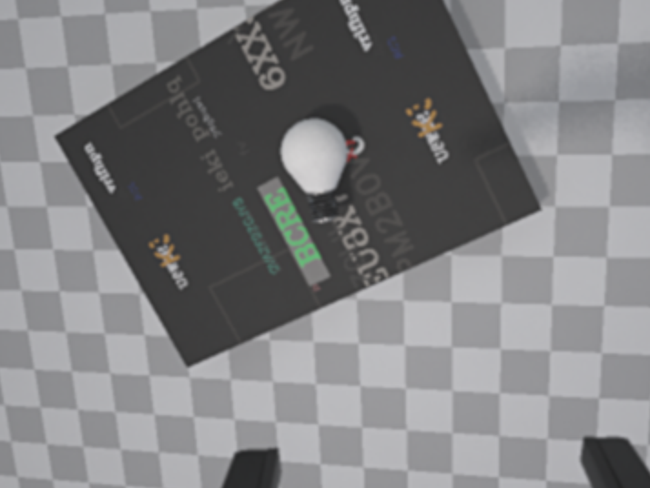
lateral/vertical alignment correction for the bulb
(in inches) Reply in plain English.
The gripper is lined up with the bulb once it moves 1.2in to the left and 0.8in up.
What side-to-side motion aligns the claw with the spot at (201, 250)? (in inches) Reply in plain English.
To line the gripper up with the spot at (201, 250), it needs to move 3.5in to the left.
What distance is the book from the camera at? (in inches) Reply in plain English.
In this image, the depth of the book is roughly 9.5in.
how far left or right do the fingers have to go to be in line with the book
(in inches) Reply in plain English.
The TCP must translate sideways to align with the book, by 2.8in to the left.
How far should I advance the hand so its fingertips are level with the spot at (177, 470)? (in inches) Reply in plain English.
Depth-wise, along the approach, the spot at (177, 470) lies in front of the fingers by 5.4in.
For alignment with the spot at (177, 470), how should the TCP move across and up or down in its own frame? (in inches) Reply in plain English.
Aligning the claw with the spot at (177, 470) in the gripper's own frame takes 4.5in to the left and 6.0in down.
